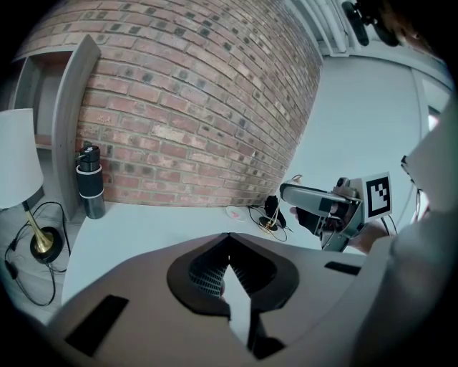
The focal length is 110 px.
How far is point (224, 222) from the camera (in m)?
0.584
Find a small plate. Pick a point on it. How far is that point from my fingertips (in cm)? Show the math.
Where the fingertips would meet: pixel (235, 231), depth ≈ 11.0 cm
Small plate: pixel (236, 213), depth ≈ 70.9 cm
Ahead = object depth − fingertip depth = 70.9 − 11.0 = 59.9 cm
Right of the fingertips ≈ 4.9 cm
Down from the fingertips ≈ 15.7 cm
Total distance = √(ahead² + right² + down²) = √(59.9² + 4.9² + 15.7²) = 62.1 cm
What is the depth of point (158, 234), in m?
0.345
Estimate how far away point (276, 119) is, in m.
0.624
